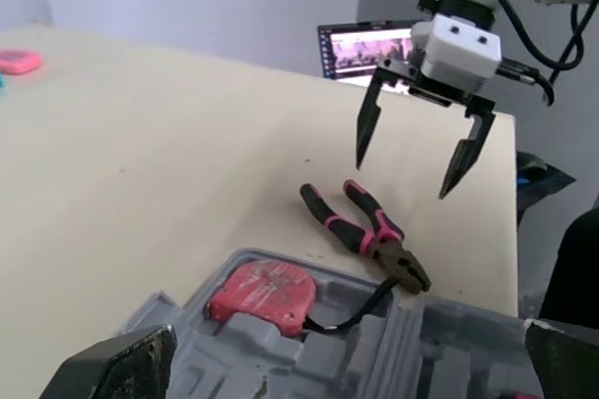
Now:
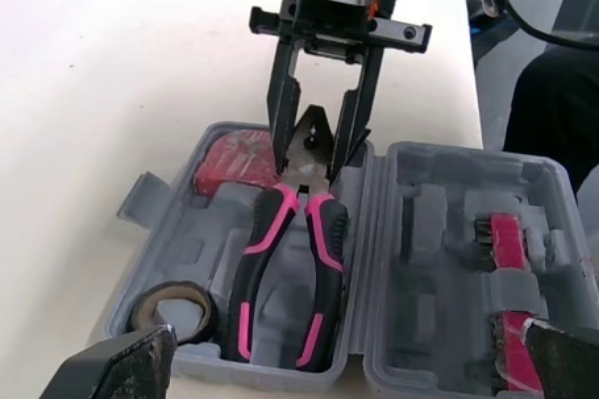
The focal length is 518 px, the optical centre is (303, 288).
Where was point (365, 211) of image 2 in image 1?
[378, 369]
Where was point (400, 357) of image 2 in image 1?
out of view
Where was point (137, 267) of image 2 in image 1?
hidden
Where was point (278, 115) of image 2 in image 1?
moved
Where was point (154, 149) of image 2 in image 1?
[179, 265]
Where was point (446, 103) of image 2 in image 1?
[484, 258]
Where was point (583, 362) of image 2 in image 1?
on the gripper
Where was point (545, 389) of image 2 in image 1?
on the gripper
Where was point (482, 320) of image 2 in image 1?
out of view
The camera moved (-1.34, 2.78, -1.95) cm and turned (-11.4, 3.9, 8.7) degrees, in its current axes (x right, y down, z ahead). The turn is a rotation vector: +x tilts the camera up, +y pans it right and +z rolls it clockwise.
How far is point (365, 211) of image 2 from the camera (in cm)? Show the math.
Match in image 1: (378, 369)
Lens distortion: small
With the camera's turn undone = (378, 369) rotated by (11.4, -3.9, -8.7) degrees = (345, 256)
Shift in y = 256 - 211 = 45 px
Pixels from centre = 256 - 288 = -32 px
Depth = (focal length * move down - pixels from centre * move ahead) / shift = (518 * 2.78 - (-32) * (-1.95)) / 45 = (1440.04 - 62.4) / 45 = 1377.64 / 45 = 30.6 cm
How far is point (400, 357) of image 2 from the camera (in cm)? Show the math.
Match in image 1: out of view, so can't triangulate
Depth: about 25.7 cm
